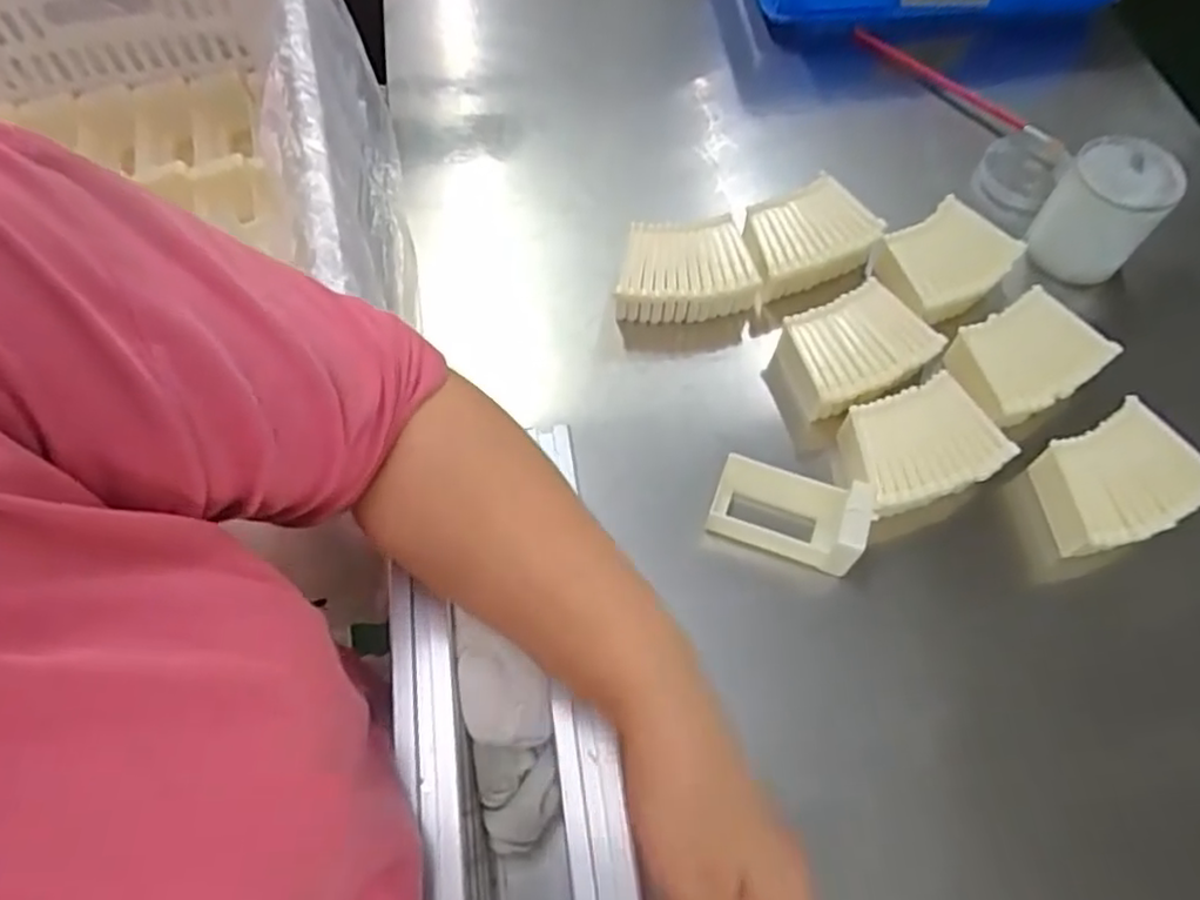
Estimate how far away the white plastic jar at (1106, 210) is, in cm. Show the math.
Edge pixels: (1157, 144), (1042, 270)
Real span ≈ 14.3 cm
Apparent span = √((1157 − 1042)² + (270 − 144)²) = 171 px
Focal length ≈ 770 px
Depth = focal length × real span ÷ apparent span = 770 × 14.3 ÷ 171 = 64.4 cm
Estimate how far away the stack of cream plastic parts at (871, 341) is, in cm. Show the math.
Edge pixels: (797, 406), (945, 336)
Real span ≈ 12.9 cm
Apparent span = √((945 − 797)² + (406 − 336)²) = 164 px
Depth = focal length × real span ÷ apparent span = 770 × 12.9 ÷ 164 = 60.6 cm
